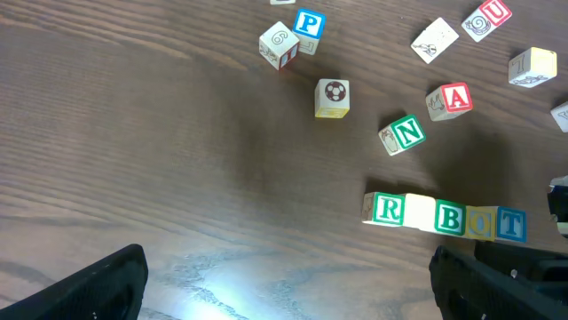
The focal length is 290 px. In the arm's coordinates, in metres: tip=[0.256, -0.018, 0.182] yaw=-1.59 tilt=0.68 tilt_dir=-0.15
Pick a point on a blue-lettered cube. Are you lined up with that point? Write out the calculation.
Blue-lettered cube: pixel (311, 20)
Where the gripper would land, going straight down: (263, 236)
Error right in the picture ~ 0.042 m
Error up in the picture ~ 0.216 m
Picture right, in the arm's axes = (cos(yaw), sin(yaw)) = (cos(-1.59), sin(-1.59)) = (-0.019, -1.000)
Picture up, in the arm's axes = (-sin(yaw), cos(yaw)) = (1.000, -0.019)
Move = error right * picture right + error up * picture up = 0.042 * (-0.019, -1.000) + 0.216 * (1.000, -0.019) = (0.215, -0.046) m
Goal = tip + move = (0.256, -0.018) + (0.215, -0.046) = (0.471, -0.064) m
Length of the move = sqrt(0.215**2 + (-0.046)**2) = 0.220 m
Lined up (within 0.02 m)? 0.220 >= 0.02, so no
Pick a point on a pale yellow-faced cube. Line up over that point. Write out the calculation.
Pale yellow-faced cube: pixel (332, 89)
Where the gripper would land, going straight down: (263, 236)
Error right in the picture ~ 0.062 m
Error up in the picture ~ 0.141 m
Picture right, in the arm's axes = (cos(yaw), sin(yaw)) = (cos(-1.59), sin(-1.59)) = (-0.019, -1.000)
Picture up, in the arm's axes = (-sin(yaw), cos(yaw)) = (1.000, -0.019)
Move = error right * picture right + error up * picture up = 0.062 * (-0.019, -1.000) + 0.141 * (1.000, -0.019) = (0.140, -0.065) m
Goal = tip + move = (0.256, -0.018) + (0.140, -0.065) = (0.396, -0.083) m
Length of the move = sqrt(0.140**2 + (-0.065)**2) = 0.154 m
Lined up before the move (within 0.02 m)? 0.154 >= 0.02, so no
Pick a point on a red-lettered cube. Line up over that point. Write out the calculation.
Red-lettered cube: pixel (448, 101)
Where the gripper would land, going straight down: (263, 236)
Error right in the picture ~ 0.183 m
Error up in the picture ~ 0.135 m
Picture right, in the arm's axes = (cos(yaw), sin(yaw)) = (cos(-1.59), sin(-1.59)) = (-0.019, -1.000)
Picture up, in the arm's axes = (-sin(yaw), cos(yaw)) = (1.000, -0.019)
Move = error right * picture right + error up * picture up = 0.183 * (-0.019, -1.000) + 0.135 * (1.000, -0.019) = (0.132, -0.186) m
Goal = tip + move = (0.256, -0.018) + (0.132, -0.186) = (0.388, -0.204) m
Length of the move = sqrt(0.132**2 + (-0.186)**2) = 0.228 m
Lined up before the move (within 0.02 m)? 0.228 >= 0.02, so no
